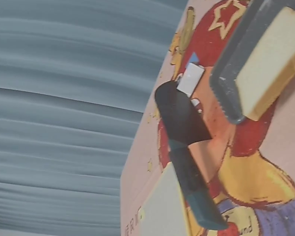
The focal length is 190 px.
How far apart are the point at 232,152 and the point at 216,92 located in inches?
3.32

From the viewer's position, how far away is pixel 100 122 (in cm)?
130.7

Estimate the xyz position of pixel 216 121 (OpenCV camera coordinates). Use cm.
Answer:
(9.6, 0.3, 25.9)

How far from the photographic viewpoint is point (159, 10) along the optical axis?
2.965 feet

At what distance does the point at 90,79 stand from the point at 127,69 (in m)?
0.227

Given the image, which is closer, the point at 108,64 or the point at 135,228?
the point at 135,228

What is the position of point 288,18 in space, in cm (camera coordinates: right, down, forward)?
(12.2, -9.3, 14.1)

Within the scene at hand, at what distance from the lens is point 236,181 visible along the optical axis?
198mm

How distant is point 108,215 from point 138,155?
7.053 ft

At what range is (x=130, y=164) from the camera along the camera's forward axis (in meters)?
0.756

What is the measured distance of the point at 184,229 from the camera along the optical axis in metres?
0.267

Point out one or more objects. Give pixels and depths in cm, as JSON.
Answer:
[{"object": "small grey tray", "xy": [247, 43], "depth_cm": 21.9}, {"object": "teal handle", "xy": [194, 173], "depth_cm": 20.2}]

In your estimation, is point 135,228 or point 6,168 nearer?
point 135,228

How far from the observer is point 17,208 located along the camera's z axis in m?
2.113

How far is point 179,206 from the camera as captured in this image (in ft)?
0.986

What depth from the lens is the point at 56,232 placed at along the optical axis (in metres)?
2.775

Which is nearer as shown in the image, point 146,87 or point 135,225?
point 135,225

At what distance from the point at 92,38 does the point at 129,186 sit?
76.1cm
